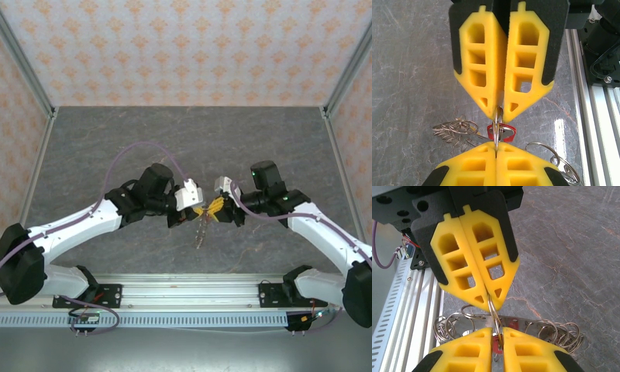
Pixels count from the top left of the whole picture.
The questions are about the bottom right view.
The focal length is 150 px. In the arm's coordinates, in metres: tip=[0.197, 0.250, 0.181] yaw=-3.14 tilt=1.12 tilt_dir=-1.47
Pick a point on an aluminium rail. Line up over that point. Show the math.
Aluminium rail: at (411, 302)
Spot straight below the gripper: (519, 368)
Gap right in the picture ≈ -0.231 m
Gap up in the picture ≈ 0.132 m
Picture right, in the arm's axes = (cos(yaw), sin(yaw)) = (cos(-3.14), sin(-3.14)) = (-1.000, -0.002)
Picture up, in the arm's axes = (-sin(yaw), cos(yaw)) = (0.002, -1.000)
Move = gap right × picture right + gap up × picture up = -0.231 × (-1.000, -0.002) + 0.132 × (0.002, -1.000) = (0.231, -0.132) m
Target = tip + move = (0.197, 0.250) + (0.231, -0.132) = (0.428, 0.118) m
Length of the move = √(0.231² + (-0.132)²) = 0.266 m
Already lined up (within 0.02 m)? 0.266 ≥ 0.02, so no
